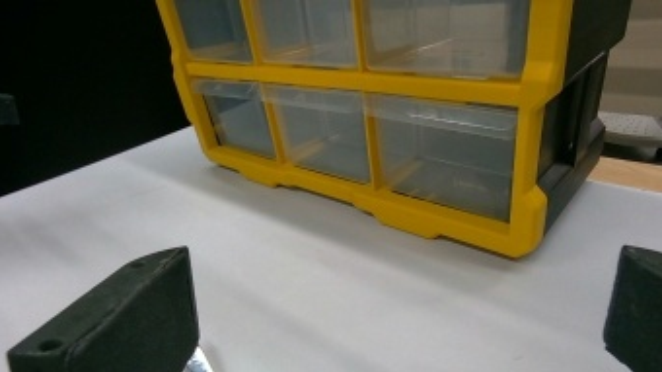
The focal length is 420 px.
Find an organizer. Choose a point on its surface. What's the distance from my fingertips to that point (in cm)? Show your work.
Where the fingertips would meet: at (394, 258), depth ≈ 11.2 cm
Organizer: at (404, 106), depth ≈ 28.6 cm
Forward = object depth - fingertip depth = 28.6 - 11.2 = 17.4 cm
Right of the fingertips ≈ 2.0 cm
Down from the fingertips ≈ -9.3 cm
Straight-line distance = √(forward² + right² + down²) = √(17.4² + 2.0² + (-9.3)²) = 19.8 cm
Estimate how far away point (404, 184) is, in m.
0.33
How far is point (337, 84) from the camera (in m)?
0.32
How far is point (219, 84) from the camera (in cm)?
41.9
